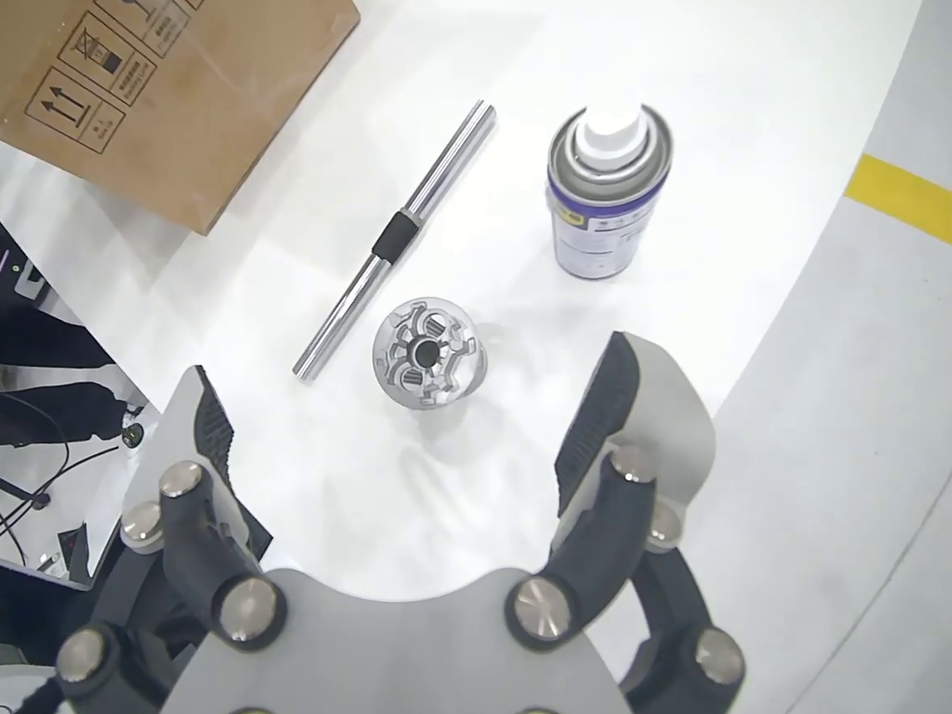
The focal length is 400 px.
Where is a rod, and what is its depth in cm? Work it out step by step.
Position in the image: (394, 238)
Edge pixels: (297, 377), (489, 105)
Span in the image = sqrt((489 - 297)^2 + (377 - 105)^2) = 333 px
Physical span: about 23.0 cm
Distance from the camera = focal length * physical span / span in the image = 400 * 23.0 / 333 = 27.6 cm
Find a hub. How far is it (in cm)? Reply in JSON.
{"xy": [429, 364], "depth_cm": 20.4}
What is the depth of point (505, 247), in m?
0.256
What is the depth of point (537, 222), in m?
0.252
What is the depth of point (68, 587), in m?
0.544
